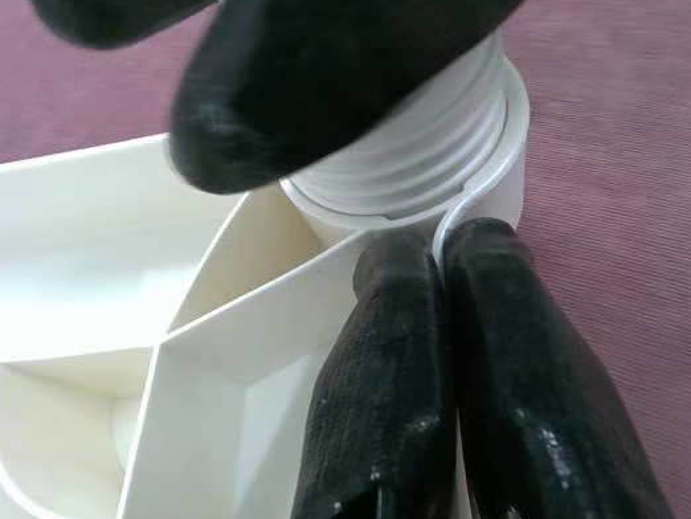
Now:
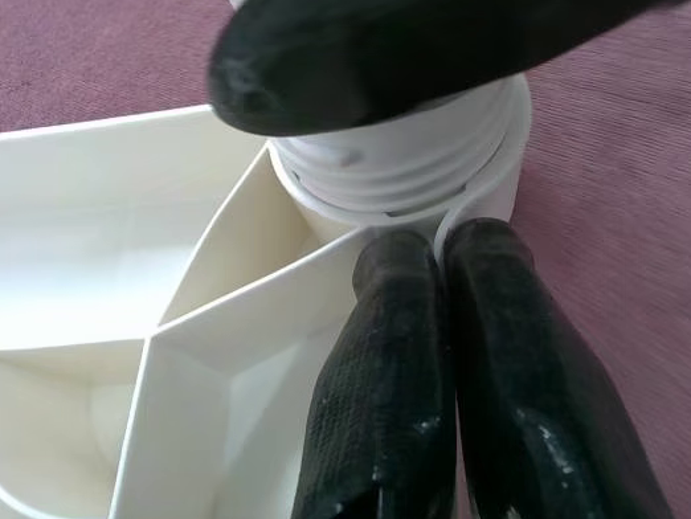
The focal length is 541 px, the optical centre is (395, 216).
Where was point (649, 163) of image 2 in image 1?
hidden
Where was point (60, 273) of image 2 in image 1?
[11, 253]
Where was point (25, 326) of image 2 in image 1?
out of view
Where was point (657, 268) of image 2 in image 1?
hidden
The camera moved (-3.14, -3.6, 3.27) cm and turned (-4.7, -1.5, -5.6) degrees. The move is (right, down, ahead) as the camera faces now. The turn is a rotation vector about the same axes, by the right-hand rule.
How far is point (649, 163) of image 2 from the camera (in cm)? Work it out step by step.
Match in image 1: hidden, so can't triangulate
Estimated depth: about 14.8 cm
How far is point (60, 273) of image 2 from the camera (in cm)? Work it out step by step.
Match in image 1: (11, 253)
Lens distortion: small
With the camera's turn undone = (11, 253) rotated by (4.7, 1.5, 5.6) degrees = (32, 172)
Disparity in y = 172 - 273 = -101 px
Pixels from centre = 172 - 216 = -44 px
Depth = (focal length * move down - pixels from centre * move ahead) / disparity = (541 * (-3.6) - (-44) * 3.27) / (-101) = (-1947.6 - (-143.88)) / (-101) = -1803.72 / (-101) = 17.9 cm
